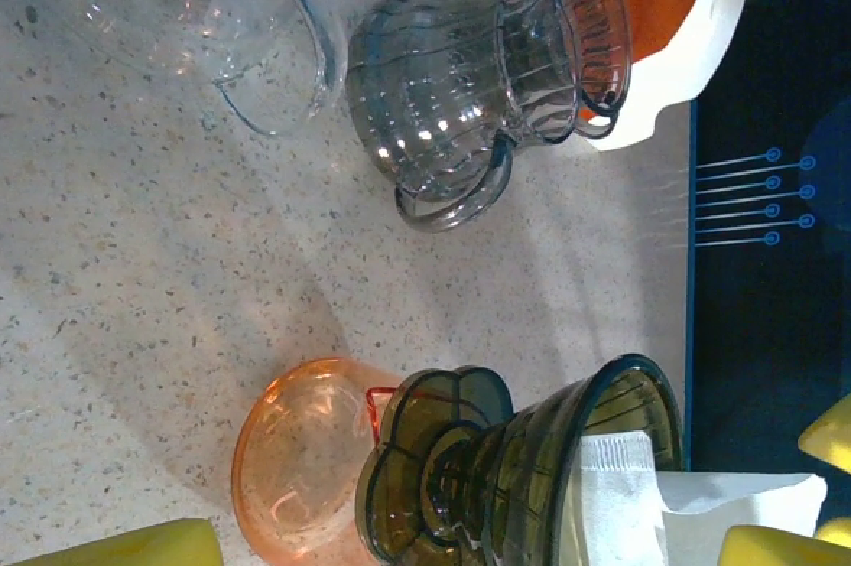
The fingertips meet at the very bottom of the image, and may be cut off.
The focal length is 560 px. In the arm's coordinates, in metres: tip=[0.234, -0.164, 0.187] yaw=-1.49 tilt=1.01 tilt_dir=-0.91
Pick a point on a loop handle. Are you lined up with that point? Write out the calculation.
Loop handle: pixel (463, 211)
Going straight down, the gripper lands at: (78, 443)
Offset right in the image ≈ 0.136 m
Offset up in the image ≈ 0.100 m
Image right, in the arm's axes = (cos(yaw), sin(yaw)) = (cos(-1.49), sin(-1.49)) = (0.081, -0.997)
Image up, in the arm's axes = (-sin(yaw), cos(yaw)) = (0.997, 0.081)
Move = offset right * image right + offset up * image up = 0.136 * (0.081, -0.997) + 0.100 * (0.997, 0.081) = (0.111, -0.127) m
New position = tip + move = (0.234, -0.164) + (0.111, -0.127) = (0.345, -0.291) m
Length of the move = sqrt(0.111^2 + (-0.127)^2) = 0.169 m
Lined up (within 0.02 m)? 0.169 >= 0.02, so no
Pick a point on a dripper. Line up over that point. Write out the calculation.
Dripper: pixel (489, 506)
Going straight down, the gripper lands at: (78, 443)
Offset right in the image ≈ 0.071 m
Offset up in the image ≈ -0.015 m
Image right, in the arm's axes = (cos(yaw), sin(yaw)) = (cos(-1.49), sin(-1.49)) = (0.081, -0.997)
Image up, in the arm's axes = (-sin(yaw), cos(yaw)) = (0.997, 0.081)
Move = offset right * image right + offset up * image up = 0.071 * (0.081, -0.997) + (-0.015) * (0.997, 0.081) = (-0.009, -0.072) m
New position = tip + move = (0.234, -0.164) + (-0.009, -0.072) = (0.225, -0.236) m
Length of the move = sqrt((-0.009)^2 + (-0.072)^2) = 0.073 m
Lined up before the move (within 0.02 m)? 0.073 >= 0.02, so no
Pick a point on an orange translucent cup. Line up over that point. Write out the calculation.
Orange translucent cup: pixel (302, 462)
Going straight down, the gripper lands at: (78, 443)
Offset right in the image ≈ 0.095 m
Offset up in the image ≈ -0.021 m
Image right, in the arm's axes = (cos(yaw), sin(yaw)) = (cos(-1.49), sin(-1.49)) = (0.081, -0.997)
Image up, in the arm's axes = (-sin(yaw), cos(yaw)) = (0.997, 0.081)
Move = offset right * image right + offset up * image up = 0.095 * (0.081, -0.997) + (-0.021) * (0.997, 0.081) = (-0.013, -0.096) m
New position = tip + move = (0.234, -0.164) + (-0.013, -0.096) = (0.221, -0.260) m
Length of the move = sqrt((-0.013)^2 + (-0.096)^2) = 0.097 m
Lined up before the move (within 0.02 m)? 0.097 >= 0.02, so no
